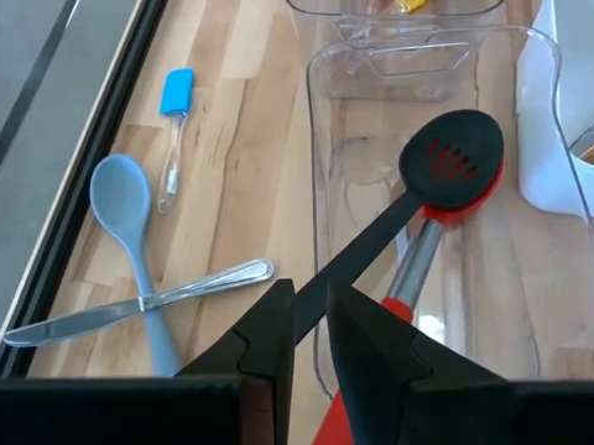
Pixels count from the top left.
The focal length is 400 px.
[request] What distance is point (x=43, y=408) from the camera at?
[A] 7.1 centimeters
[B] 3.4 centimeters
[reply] B
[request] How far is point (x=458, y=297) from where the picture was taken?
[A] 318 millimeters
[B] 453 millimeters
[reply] A
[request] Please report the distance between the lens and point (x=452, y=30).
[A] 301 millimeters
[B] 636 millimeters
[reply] A
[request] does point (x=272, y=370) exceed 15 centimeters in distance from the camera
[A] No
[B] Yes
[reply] A
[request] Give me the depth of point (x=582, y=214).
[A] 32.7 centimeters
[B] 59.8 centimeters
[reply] A
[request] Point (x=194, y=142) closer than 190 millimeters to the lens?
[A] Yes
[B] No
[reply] B
